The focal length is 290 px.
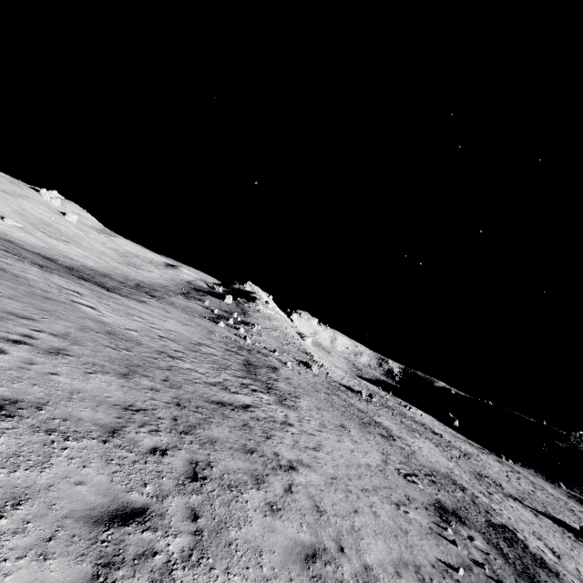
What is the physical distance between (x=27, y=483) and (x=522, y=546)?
2309 centimetres

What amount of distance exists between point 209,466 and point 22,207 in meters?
80.4

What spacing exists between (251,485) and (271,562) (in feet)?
8.15

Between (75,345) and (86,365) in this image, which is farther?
(75,345)

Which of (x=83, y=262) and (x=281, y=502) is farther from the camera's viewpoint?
(x=83, y=262)

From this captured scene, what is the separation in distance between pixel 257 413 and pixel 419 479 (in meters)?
12.4

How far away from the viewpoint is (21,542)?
3492 mm

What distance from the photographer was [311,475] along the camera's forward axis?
10867 mm

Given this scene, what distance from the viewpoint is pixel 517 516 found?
22859mm

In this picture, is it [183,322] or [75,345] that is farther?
[183,322]

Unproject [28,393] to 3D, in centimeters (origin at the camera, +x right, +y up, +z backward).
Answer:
(-568, -222, -630)

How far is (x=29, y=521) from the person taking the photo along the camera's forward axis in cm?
377

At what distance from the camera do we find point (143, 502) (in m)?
5.23

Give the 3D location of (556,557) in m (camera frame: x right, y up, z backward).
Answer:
(15.62, -15.67, -17.20)

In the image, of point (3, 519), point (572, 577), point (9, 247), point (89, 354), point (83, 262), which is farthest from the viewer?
point (83, 262)

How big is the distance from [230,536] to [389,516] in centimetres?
823

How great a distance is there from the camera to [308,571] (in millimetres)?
5883

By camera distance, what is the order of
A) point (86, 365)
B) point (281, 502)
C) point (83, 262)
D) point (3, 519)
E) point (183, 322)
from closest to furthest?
1. point (3, 519)
2. point (281, 502)
3. point (86, 365)
4. point (183, 322)
5. point (83, 262)

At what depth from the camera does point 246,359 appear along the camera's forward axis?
32250mm

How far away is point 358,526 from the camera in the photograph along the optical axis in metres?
8.95

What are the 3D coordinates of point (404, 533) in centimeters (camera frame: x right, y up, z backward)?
(399, -852, -1027)

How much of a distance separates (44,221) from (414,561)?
82214 mm

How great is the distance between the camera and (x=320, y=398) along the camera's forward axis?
31312 millimetres
